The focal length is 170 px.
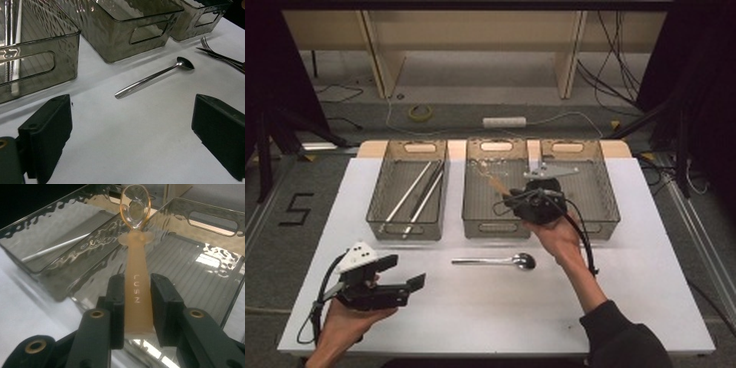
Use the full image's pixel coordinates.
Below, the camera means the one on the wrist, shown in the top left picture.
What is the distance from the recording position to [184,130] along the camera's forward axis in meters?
0.225

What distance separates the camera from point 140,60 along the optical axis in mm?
299

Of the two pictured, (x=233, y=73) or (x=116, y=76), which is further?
(x=233, y=73)

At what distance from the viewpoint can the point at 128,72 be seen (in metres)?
0.273

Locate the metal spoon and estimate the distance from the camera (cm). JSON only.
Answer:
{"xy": [154, 76], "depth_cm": 27.0}

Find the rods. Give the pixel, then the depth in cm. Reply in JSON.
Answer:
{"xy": [14, 34], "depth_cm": 26.4}

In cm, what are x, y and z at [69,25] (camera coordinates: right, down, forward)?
(-6.6, -8.2, 20.4)

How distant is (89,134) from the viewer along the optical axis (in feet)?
0.633

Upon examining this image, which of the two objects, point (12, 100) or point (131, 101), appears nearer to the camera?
point (12, 100)

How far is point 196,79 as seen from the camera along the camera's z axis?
0.981 feet

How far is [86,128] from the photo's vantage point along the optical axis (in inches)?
7.72

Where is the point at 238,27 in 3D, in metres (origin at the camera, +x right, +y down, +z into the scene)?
(0.350, -0.193, 0.504)

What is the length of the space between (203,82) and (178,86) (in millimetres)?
56

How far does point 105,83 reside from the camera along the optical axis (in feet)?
0.812

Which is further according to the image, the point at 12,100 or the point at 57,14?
the point at 57,14

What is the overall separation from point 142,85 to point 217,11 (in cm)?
27.0

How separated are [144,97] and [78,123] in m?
0.102

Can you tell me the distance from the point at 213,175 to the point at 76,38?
224 mm

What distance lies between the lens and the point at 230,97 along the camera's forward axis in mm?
289

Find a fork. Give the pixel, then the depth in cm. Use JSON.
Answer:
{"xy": [205, 44], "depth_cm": 37.9}
